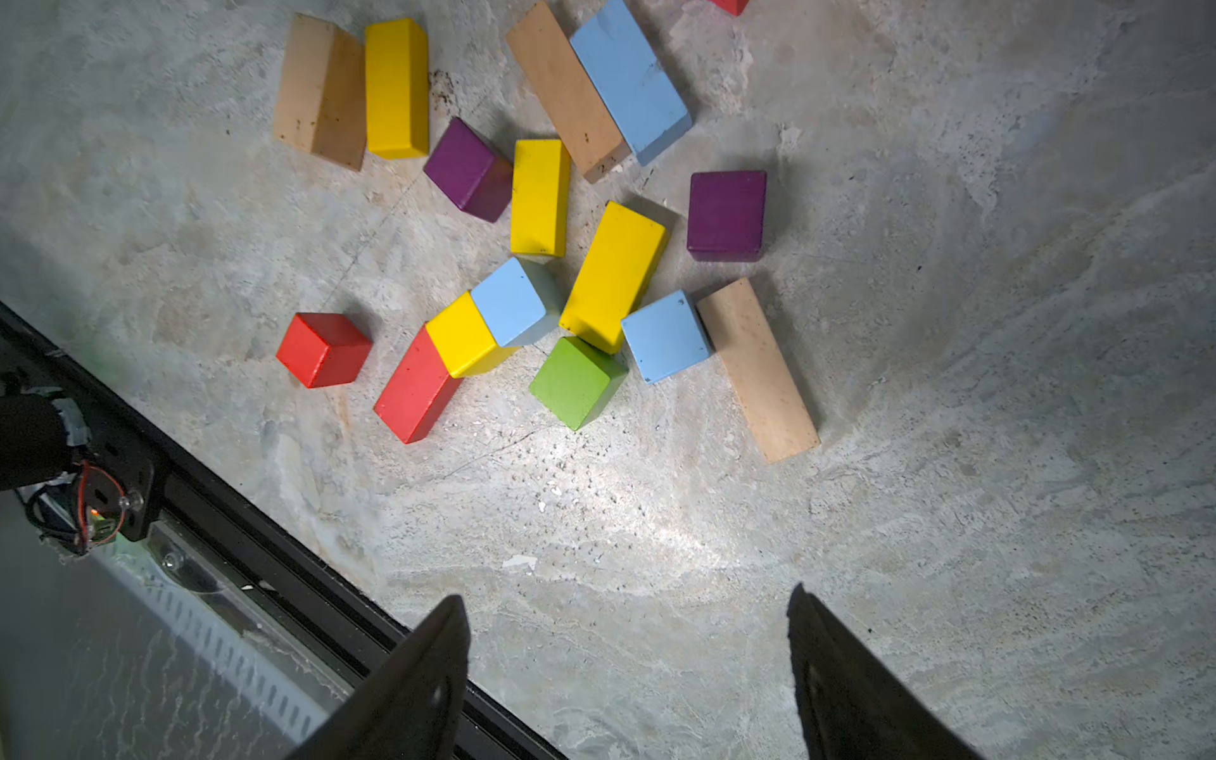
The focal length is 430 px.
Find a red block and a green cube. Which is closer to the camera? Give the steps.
Red block: pixel (323, 352), depth ≈ 23.1 cm
Green cube: pixel (580, 375), depth ≈ 19.2 cm
Compare the depths: 19.2 < 23.1
Closer to the camera: green cube
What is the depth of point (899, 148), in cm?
17.8
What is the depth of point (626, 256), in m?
0.197
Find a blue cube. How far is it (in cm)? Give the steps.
Position in the image: (665, 334)
Edges: (633, 353), (699, 320)
Apparent size = √((699 − 633)² + (353 − 320)²) = 74 px
True size ≈ 3.0 cm
Distance = focal length × true size ÷ apparent size = 430 × 3.0 ÷ 74 = 17.4 cm
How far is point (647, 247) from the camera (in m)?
0.194
